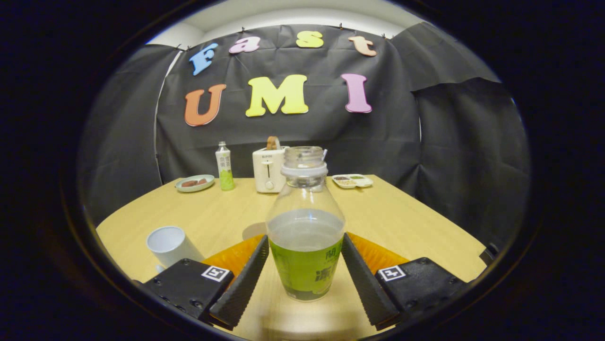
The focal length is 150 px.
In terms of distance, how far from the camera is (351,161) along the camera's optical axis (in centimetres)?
79.5

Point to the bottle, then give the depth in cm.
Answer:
(306, 265), 9.1 cm

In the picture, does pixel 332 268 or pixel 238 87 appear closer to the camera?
pixel 332 268

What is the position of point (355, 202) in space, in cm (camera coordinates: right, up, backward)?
(14.0, -9.4, -41.3)

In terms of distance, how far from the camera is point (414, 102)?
2.264ft

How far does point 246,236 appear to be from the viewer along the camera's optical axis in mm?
266

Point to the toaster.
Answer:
[268,169]

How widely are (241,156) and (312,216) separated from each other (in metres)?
0.76

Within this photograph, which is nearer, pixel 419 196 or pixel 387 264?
pixel 387 264

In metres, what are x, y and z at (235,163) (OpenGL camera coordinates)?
(-0.382, 0.061, -0.755)

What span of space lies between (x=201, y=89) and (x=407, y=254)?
124.3 cm

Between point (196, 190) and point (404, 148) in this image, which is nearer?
point (196, 190)

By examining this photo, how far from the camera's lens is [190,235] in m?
0.23

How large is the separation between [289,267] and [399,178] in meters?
0.92

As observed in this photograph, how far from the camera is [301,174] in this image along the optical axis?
0.10m

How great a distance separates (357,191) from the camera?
496 millimetres

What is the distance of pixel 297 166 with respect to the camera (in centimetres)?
9.7

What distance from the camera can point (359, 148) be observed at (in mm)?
781

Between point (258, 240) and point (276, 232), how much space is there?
0.05 meters
